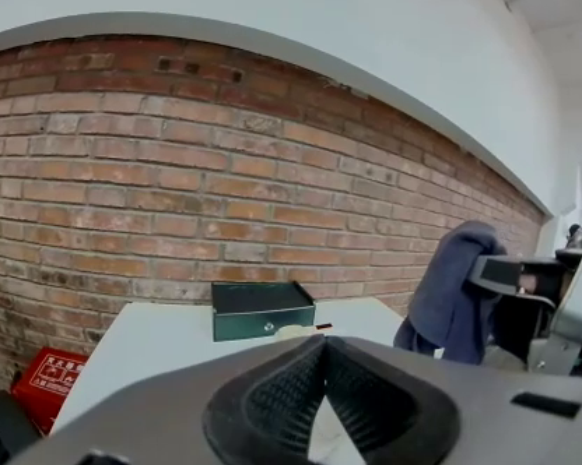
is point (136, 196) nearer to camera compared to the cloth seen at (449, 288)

no

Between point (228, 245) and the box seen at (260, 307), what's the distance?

approx 19.3 cm

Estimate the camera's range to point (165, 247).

I'd estimate 52.6 cm.

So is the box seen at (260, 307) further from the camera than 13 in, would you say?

yes

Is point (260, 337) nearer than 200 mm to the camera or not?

no

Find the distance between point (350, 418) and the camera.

Looks like 7.9 cm.

